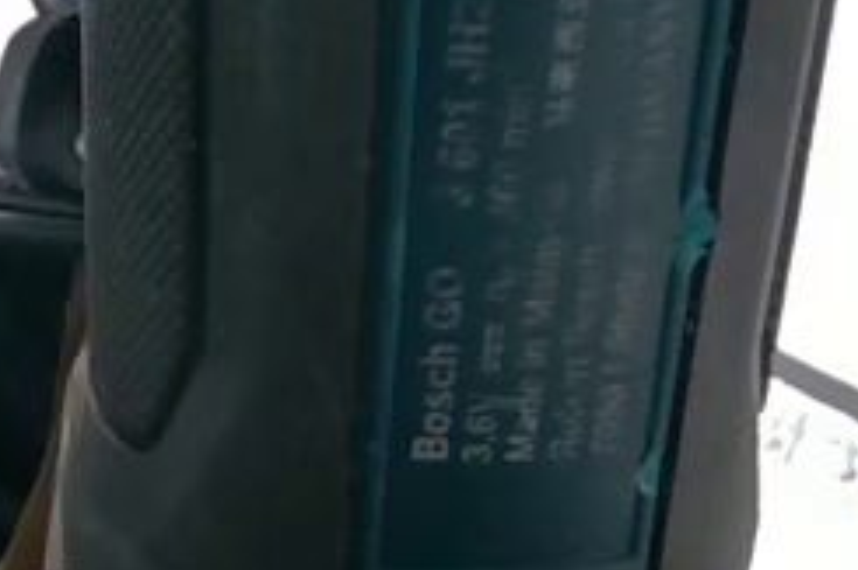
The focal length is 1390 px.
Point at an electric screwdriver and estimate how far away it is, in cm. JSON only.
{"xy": [457, 82], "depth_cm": 5.6}
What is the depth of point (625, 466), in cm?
6.2
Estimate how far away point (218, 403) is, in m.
0.062
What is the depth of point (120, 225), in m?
0.064
